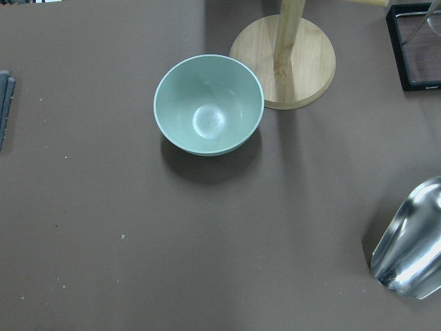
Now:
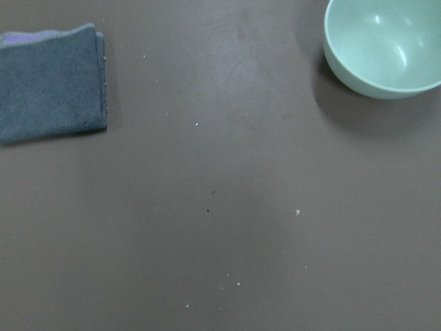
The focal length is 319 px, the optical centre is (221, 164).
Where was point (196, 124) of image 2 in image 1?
[65, 157]
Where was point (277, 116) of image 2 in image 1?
[127, 159]
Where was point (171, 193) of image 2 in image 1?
[33, 209]
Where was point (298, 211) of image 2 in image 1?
[123, 236]
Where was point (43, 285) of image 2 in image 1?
out of view
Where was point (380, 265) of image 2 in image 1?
[176, 288]
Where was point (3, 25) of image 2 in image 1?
out of view
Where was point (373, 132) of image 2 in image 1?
[198, 180]
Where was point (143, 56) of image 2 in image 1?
[40, 100]
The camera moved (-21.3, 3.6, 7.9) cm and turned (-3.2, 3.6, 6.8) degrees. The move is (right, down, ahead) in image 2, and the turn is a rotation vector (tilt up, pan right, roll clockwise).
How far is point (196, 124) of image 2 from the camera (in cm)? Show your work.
In image 1: (65, 157)
Lens distortion: small
With the camera's turn undone = (65, 157) rotated by (3.2, -3.6, -6.8) degrees = (38, 159)
Parallax in x = 38 - 196 = -158 px
Pixels from centre = 38 - 221 = -183 px
Depth = (focal length * move right - pixels from centre * move ahead) / parallax = (319 * (-21.3) - (-183) * 7.9) / (-158) = (-6794.7 - (-1445.7)) / (-158) = -5349 / (-158) = 33.9 cm
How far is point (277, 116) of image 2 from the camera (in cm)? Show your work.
In image 1: (127, 159)
Lens distortion: small
With the camera's turn undone = (127, 159) rotated by (3.2, -3.6, -6.8) degrees = (104, 154)
Parallax in x = 104 - 277 = -173 px
Pixels from centre = 104 - 221 = -117 px
Depth = (focal length * move right - pixels from centre * move ahead) / parallax = (319 * (-21.3) - (-117) * 7.9) / (-173) = (-6794.7 - (-924.3)) / (-173) = -5870.4 / (-173) = 33.9 cm
